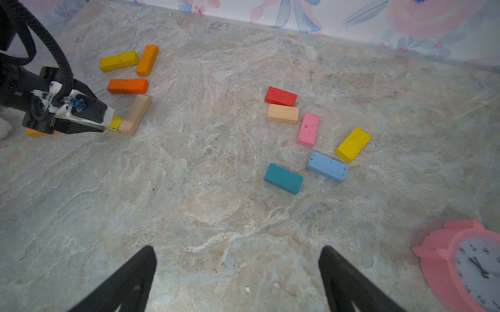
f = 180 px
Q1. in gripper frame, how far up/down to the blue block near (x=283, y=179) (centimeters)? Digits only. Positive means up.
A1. -8.0

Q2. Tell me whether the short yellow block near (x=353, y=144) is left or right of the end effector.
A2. right

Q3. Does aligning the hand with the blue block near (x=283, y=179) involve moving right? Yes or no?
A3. yes

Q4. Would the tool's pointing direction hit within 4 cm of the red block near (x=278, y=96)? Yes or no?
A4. no

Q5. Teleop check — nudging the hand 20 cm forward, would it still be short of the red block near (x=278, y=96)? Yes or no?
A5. yes

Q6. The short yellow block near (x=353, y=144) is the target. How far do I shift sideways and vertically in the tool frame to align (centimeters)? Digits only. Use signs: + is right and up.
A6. 20.3, -3.6

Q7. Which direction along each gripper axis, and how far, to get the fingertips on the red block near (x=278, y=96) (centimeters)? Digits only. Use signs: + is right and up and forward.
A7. 7.9, 2.8, 31.7

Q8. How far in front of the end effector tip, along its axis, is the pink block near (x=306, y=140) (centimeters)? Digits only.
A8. 24.1

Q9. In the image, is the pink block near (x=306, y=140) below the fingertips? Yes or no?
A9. no

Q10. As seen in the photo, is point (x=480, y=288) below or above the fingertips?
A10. below

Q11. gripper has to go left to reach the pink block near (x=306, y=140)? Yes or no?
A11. no

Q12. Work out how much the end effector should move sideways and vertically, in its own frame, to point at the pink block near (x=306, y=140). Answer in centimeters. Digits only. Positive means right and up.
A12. 12.2, -3.3

